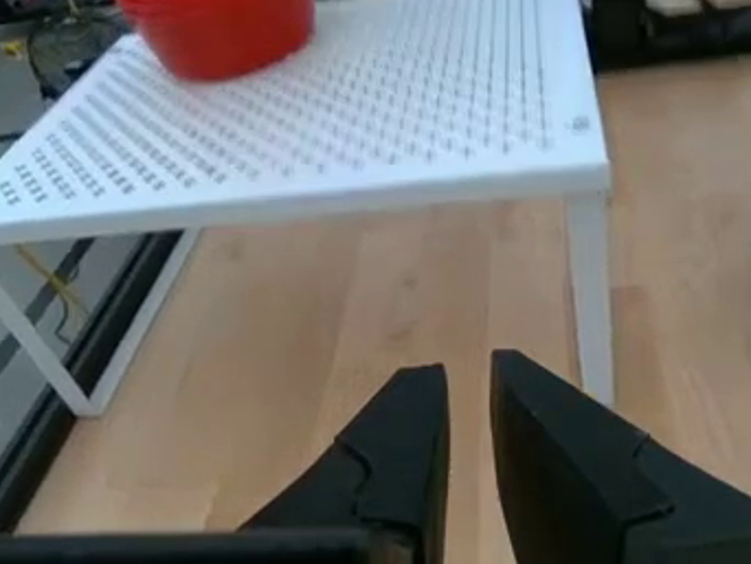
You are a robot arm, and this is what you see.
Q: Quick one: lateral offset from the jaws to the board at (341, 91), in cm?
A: Left 3.7 centimetres
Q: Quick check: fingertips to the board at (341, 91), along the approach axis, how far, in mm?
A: 279 millimetres
